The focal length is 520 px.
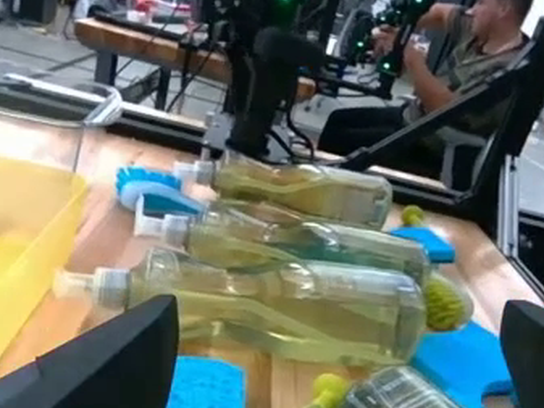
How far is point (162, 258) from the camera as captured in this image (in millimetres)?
369

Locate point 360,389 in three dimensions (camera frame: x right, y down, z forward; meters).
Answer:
(0.051, 0.105, 0.289)

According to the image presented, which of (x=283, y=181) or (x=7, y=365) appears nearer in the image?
(x=7, y=365)

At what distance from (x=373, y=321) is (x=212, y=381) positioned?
0.129 metres

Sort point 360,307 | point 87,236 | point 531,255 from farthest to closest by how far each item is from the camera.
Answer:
1. point 531,255
2. point 87,236
3. point 360,307

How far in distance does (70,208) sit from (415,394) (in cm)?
27.7

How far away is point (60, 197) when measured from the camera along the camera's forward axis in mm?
441

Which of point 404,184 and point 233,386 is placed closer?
point 233,386

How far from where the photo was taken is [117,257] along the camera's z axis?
48.1 cm

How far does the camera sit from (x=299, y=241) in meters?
0.431

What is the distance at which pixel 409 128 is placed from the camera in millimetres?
805

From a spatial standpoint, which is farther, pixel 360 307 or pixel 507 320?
pixel 360 307

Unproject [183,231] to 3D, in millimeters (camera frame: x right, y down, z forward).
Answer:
(-76, 24, 459)

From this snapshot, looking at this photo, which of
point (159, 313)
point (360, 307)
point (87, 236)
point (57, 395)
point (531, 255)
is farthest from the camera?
point (531, 255)

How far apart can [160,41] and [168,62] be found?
0.229ft

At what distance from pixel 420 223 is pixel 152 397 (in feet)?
2.197

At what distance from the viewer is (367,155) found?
0.817 metres

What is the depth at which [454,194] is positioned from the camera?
2.835ft

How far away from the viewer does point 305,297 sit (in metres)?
0.379

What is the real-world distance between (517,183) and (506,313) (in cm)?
74.0

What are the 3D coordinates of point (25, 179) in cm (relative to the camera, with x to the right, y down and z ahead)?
(-19.8, -1.9, 43.5)

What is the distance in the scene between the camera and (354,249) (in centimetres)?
43.4

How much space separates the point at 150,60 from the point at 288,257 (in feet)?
5.102
